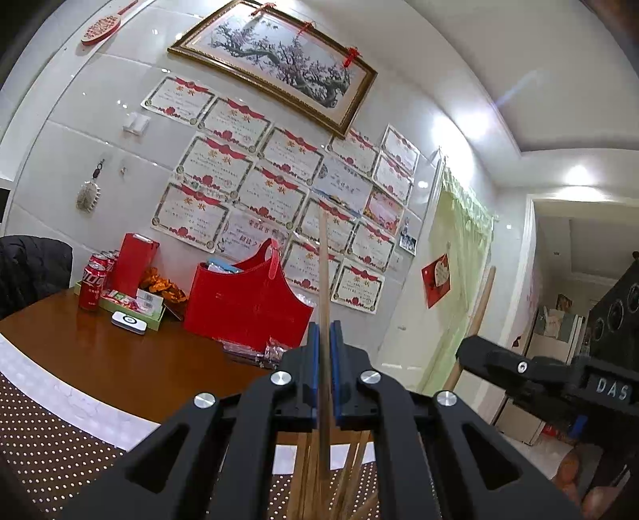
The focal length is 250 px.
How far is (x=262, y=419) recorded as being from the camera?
0.060 meters

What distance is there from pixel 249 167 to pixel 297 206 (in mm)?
261

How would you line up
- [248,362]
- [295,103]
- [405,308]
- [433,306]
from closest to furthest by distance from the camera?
[248,362] < [295,103] < [405,308] < [433,306]

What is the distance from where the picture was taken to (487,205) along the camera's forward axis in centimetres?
182.4

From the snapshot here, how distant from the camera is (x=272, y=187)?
943 mm

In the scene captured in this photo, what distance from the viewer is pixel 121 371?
0.302 m

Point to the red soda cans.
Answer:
(92, 286)

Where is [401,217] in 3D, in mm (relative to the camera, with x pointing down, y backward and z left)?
(-274, -1285, -444)

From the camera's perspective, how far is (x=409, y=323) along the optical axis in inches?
60.66

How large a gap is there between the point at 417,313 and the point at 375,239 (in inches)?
27.86

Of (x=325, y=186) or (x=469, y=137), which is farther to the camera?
(x=469, y=137)

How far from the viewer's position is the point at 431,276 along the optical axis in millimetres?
1614

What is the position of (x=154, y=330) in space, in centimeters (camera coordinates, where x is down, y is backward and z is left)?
(17.0, -53.9, 45.1)

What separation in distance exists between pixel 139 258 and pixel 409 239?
129.0 centimetres

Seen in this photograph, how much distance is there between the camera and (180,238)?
31.46 inches

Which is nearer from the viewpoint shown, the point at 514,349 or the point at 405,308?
the point at 405,308

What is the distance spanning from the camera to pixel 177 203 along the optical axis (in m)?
0.777

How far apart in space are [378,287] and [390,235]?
0.278m
